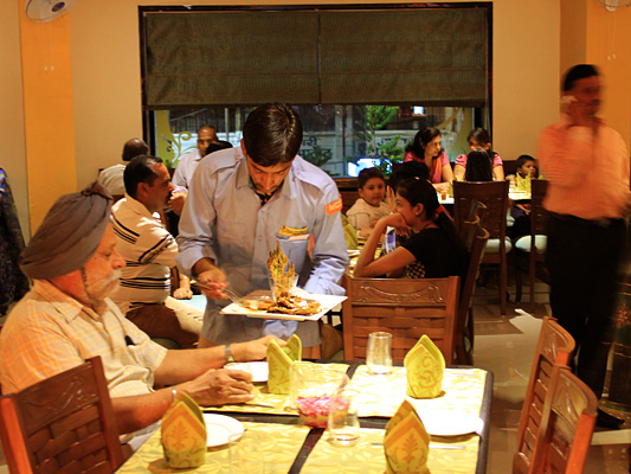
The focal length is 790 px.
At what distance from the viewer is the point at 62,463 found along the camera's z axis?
6.21 feet

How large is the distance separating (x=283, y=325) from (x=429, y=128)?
5.53 meters

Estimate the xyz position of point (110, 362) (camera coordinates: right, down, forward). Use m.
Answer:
(-0.60, 0.37, 2.32)

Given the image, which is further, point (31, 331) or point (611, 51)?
point (611, 51)

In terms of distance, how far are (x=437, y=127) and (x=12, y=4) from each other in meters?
4.97

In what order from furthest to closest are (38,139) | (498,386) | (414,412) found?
(38,139) → (498,386) → (414,412)

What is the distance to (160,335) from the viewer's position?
398 cm

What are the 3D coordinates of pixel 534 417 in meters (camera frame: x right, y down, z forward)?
(0.61, 0.50, 2.20)

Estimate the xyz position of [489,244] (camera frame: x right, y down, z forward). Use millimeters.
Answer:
(1521, 67, 6889)

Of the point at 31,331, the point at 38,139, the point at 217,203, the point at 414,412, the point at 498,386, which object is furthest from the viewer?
the point at 38,139

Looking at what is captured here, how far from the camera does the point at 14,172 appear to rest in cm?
859

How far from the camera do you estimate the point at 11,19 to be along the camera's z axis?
853 cm

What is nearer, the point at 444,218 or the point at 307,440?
the point at 307,440

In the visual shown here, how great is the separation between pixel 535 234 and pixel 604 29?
299 cm

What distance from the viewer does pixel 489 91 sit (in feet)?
30.1

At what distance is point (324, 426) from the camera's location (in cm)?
201

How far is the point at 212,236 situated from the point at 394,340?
0.82 m

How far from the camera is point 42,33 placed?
794 centimetres

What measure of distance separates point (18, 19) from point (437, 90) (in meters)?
4.72

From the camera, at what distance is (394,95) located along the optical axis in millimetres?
9137

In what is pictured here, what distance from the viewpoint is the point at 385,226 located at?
14.5 ft

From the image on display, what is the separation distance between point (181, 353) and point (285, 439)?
32.5 inches

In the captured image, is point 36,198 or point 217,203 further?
point 36,198
